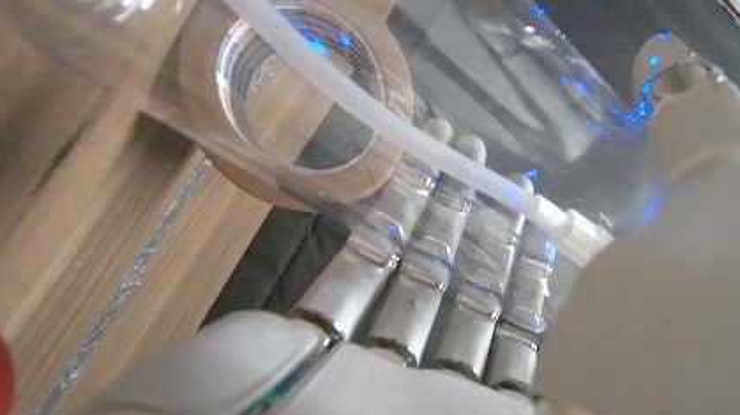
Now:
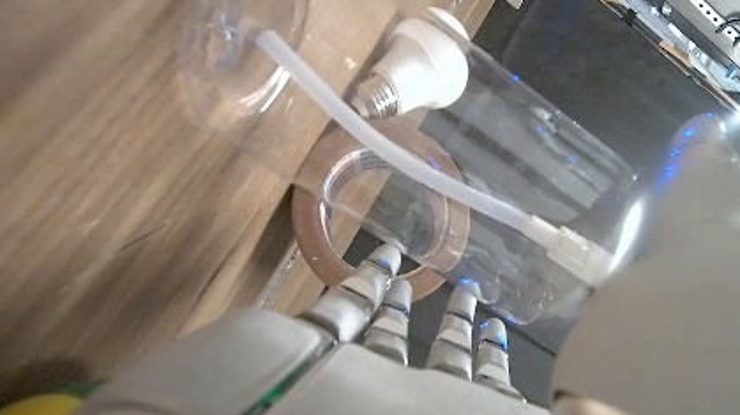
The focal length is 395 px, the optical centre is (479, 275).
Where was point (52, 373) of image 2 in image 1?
out of view
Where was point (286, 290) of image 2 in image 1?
[215, 192]
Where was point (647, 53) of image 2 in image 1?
out of view
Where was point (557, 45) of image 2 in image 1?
out of view
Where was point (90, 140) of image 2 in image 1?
out of view
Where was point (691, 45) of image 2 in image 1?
out of view
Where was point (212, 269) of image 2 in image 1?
[55, 144]
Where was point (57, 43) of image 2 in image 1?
out of view
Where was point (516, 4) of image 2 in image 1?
out of view
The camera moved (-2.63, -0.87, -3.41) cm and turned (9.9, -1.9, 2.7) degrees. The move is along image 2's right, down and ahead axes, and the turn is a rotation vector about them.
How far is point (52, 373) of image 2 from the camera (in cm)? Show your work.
In image 1: out of view, so can't triangulate
Depth ≈ 12.3 cm
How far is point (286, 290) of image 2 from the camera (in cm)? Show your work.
In image 1: (215, 192)
Lens distortion: small
Without the rotation = (215, 192) rotated by (-9.9, 1.9, -2.7) degrees = (236, 274)
Disparity in x = 236 − 286 = -50 px
Pixels from centre = 236 − 479 = -243 px
Depth = (focal length × move right − pixels from centre × move ahead) ÷ disparity = (395 × (-2.63) − (-243) × (-3.41)) ÷ (-50) = (-1038.85 − 828.63) ÷ (-50) = -1867.48 ÷ (-50) = 37.3 cm
